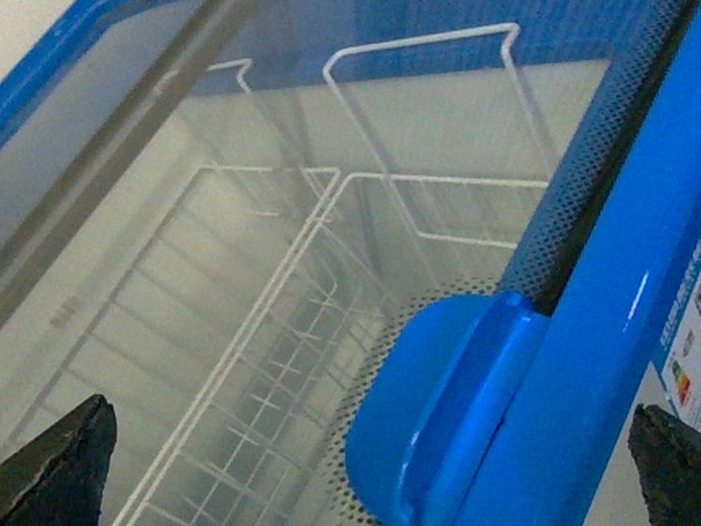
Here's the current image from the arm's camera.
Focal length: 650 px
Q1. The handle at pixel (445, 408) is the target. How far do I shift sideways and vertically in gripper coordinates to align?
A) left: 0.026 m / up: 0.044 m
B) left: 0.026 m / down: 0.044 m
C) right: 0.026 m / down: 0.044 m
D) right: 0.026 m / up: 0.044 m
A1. C)

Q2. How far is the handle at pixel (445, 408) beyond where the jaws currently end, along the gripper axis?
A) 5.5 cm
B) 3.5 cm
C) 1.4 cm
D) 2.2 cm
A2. A)

